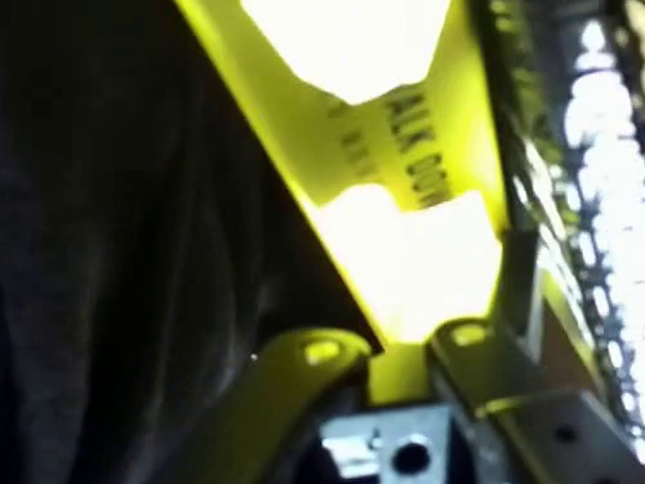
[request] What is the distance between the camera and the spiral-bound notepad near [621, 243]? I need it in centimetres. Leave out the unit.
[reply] 16.3
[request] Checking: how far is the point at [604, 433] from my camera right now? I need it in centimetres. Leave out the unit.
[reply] 9.5
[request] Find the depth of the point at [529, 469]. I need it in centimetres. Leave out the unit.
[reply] 9.2
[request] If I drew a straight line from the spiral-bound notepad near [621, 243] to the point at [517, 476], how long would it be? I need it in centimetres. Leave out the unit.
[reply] 7.9
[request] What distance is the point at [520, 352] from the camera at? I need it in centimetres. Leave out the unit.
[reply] 12.0
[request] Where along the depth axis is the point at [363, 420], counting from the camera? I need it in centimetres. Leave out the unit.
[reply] 11.2
